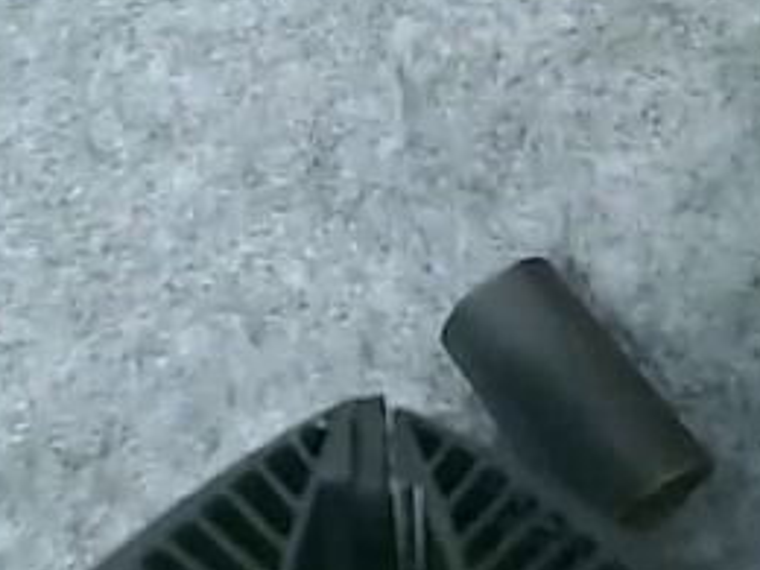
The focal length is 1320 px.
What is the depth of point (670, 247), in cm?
18.2
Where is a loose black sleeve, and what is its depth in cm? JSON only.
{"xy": [574, 393], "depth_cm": 15.9}
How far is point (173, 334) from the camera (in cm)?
18.6
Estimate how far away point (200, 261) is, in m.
0.191
